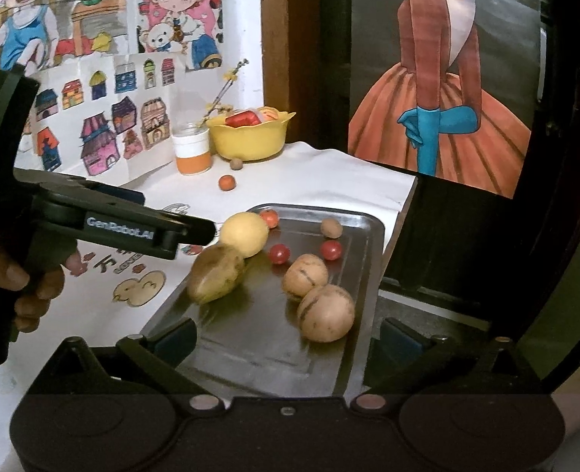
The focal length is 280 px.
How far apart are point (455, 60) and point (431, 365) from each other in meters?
0.88

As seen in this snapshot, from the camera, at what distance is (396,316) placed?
40.78 inches

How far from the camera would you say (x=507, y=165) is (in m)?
0.68

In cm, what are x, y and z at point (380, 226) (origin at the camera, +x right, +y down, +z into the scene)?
(12.2, -1.3, 37.3)

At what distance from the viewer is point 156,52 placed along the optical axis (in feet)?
1.49

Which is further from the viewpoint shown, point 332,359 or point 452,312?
point 452,312

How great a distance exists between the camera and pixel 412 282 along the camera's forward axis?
107.2cm

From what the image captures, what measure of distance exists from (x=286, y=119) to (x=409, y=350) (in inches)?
23.23

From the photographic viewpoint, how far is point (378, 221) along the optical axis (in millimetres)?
386

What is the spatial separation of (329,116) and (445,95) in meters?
0.39

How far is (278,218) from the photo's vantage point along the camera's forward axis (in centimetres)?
40.6

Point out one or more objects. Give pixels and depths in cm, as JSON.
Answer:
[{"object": "yellow plastic bowl", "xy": [251, 141], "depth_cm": 59.0}, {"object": "round pale-yellow fruit", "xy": [246, 232], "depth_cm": 32.6}, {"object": "shiny rectangular metal tray", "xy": [357, 232], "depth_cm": 38.6}, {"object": "small orange ball-shaped fruit", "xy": [226, 182], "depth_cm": 51.3}, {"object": "white-and-orange jar", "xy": [192, 150], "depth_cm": 56.2}, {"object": "brownish-green oval fruit", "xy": [217, 278], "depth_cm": 27.0}]

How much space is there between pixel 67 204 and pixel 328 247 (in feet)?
0.90

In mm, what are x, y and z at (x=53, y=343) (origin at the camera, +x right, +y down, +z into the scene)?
(-267, 116, 220)

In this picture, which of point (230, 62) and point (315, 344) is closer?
point (315, 344)

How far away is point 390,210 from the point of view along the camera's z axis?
43.0 cm

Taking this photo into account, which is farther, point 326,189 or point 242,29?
point 242,29

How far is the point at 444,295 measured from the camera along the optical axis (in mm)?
1025
